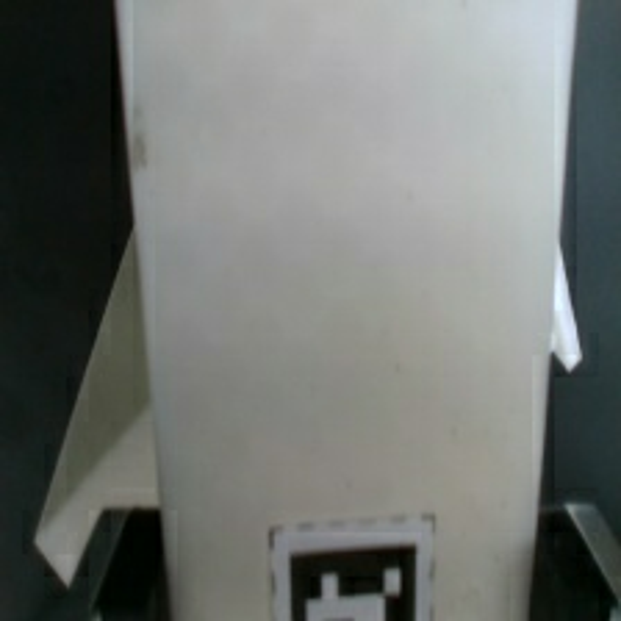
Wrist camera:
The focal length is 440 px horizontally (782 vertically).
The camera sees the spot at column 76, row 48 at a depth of 197 millimeters.
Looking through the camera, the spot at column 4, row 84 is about 195 millimeters away.
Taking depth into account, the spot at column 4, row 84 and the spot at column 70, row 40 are 32 millimeters apart.
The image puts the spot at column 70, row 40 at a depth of 196 millimeters.
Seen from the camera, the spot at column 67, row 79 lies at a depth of 198 millimeters.
